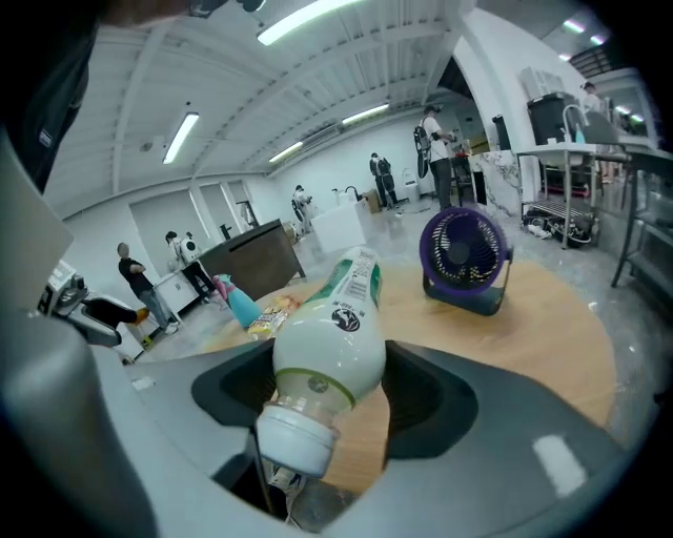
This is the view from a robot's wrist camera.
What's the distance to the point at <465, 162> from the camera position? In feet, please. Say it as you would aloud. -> six feet
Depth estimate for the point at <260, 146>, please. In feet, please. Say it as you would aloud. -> eleven feet
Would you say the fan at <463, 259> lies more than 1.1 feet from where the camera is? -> nope
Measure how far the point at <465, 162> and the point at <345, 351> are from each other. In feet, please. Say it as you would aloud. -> eleven feet
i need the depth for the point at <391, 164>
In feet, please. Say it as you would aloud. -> fourteen feet
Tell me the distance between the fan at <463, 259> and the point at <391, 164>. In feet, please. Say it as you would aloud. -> seventeen feet
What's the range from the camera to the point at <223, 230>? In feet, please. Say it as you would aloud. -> five feet
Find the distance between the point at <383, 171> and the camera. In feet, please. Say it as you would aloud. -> twelve feet
